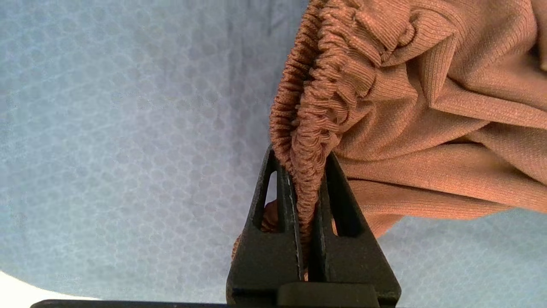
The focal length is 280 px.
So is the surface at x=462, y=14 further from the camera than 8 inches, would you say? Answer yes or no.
no
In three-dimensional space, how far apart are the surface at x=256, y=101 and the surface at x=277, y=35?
1.4 inches
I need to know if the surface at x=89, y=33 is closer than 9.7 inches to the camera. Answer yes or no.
yes
